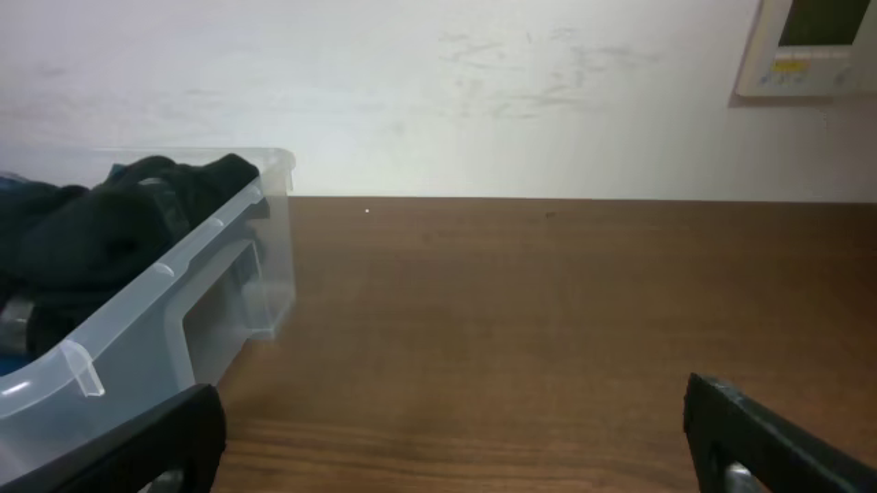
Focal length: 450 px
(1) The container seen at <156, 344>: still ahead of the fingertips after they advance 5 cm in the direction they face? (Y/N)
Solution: Y.
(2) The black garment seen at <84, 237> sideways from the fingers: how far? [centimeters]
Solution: It comes to 18.0 cm left.
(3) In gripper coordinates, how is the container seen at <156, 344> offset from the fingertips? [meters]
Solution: It's 0.143 m left, 0.070 m down and 0.112 m forward.
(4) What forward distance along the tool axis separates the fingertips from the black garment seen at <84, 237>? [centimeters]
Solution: I'd say 13.3 cm.
